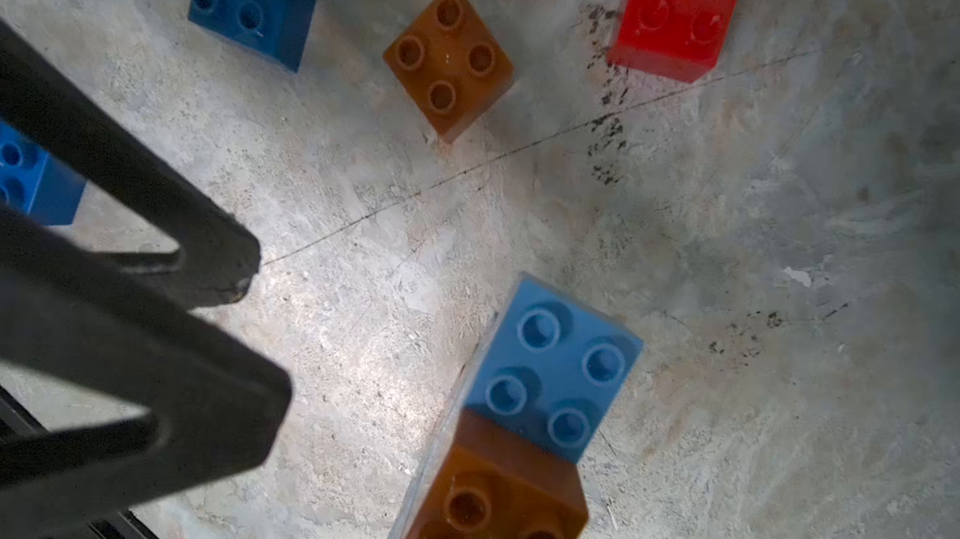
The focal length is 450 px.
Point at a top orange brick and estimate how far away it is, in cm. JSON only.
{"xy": [448, 61], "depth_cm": 14.8}
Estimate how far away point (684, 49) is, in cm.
14.3
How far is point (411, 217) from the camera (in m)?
0.178
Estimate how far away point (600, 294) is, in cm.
17.8
